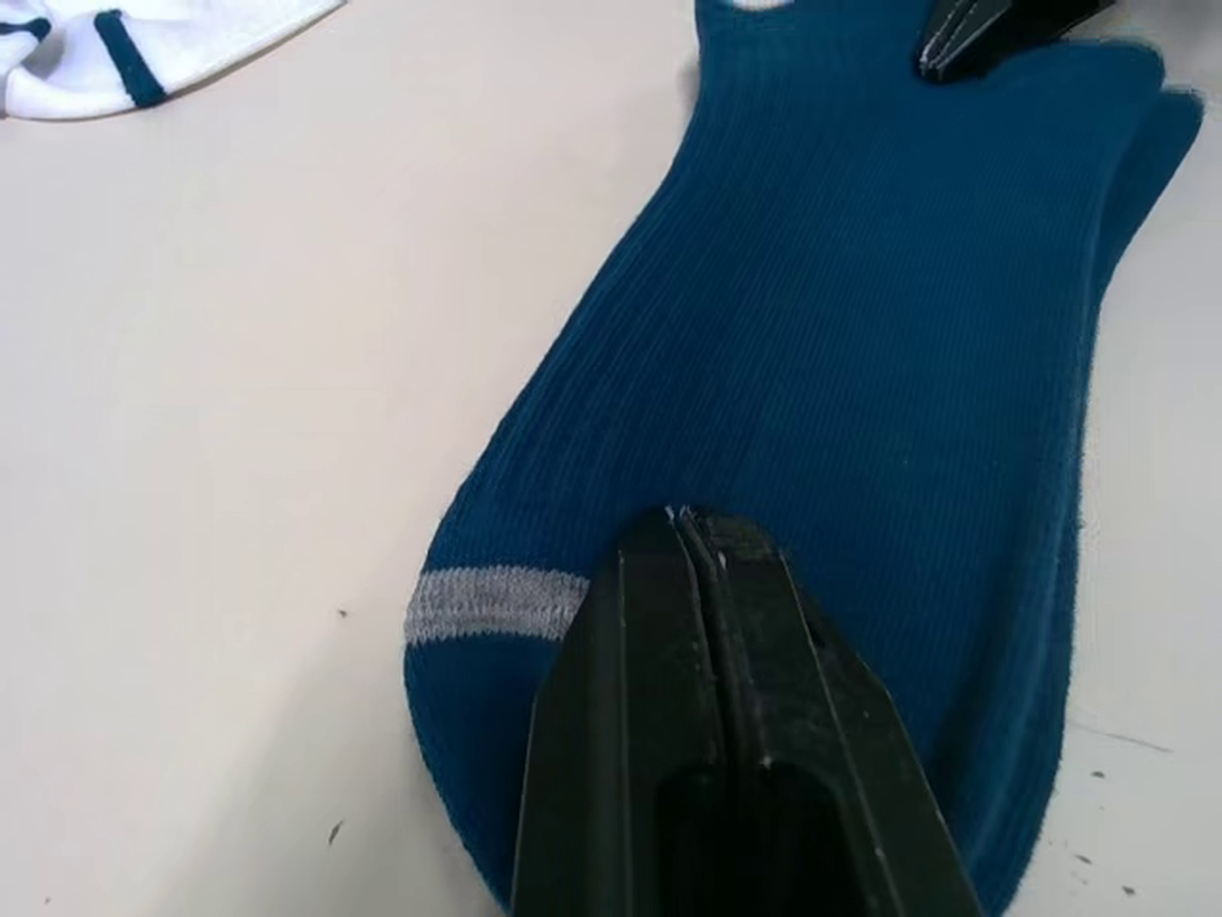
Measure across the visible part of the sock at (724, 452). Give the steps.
Actual size ≈ 7.7 cm
Edge pixels: (514, 406), (1075, 530)
Size in the image = √((1075 - 514)² + (530 - 406)²) = 575 px
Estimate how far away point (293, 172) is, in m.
0.176
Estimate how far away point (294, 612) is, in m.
0.106
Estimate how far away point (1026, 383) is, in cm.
11.1
